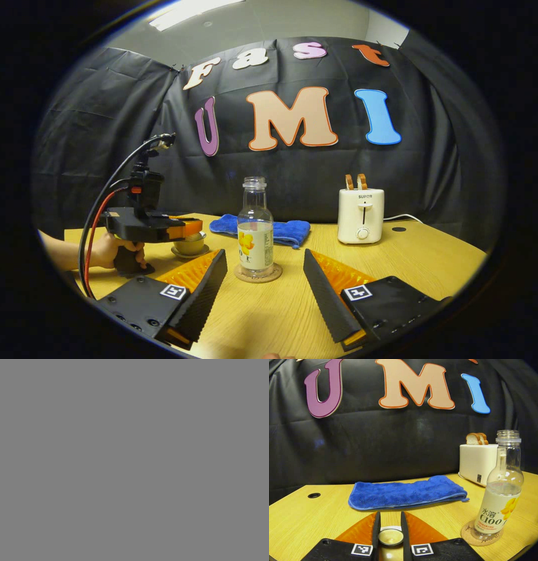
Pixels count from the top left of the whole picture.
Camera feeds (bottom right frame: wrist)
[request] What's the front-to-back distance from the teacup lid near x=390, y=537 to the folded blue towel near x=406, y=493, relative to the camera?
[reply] About 21.4 centimeters
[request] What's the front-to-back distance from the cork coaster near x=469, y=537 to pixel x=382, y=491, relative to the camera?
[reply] About 19.1 centimeters
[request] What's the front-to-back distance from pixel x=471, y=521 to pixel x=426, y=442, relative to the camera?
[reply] About 29.2 centimeters
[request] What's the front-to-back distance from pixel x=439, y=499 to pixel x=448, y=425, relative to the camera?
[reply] About 19.9 centimeters
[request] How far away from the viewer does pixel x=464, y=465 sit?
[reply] About 46.9 centimeters
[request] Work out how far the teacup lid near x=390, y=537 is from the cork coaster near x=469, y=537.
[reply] About 15.6 centimeters
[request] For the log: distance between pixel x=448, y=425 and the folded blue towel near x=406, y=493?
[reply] About 36.4 centimeters
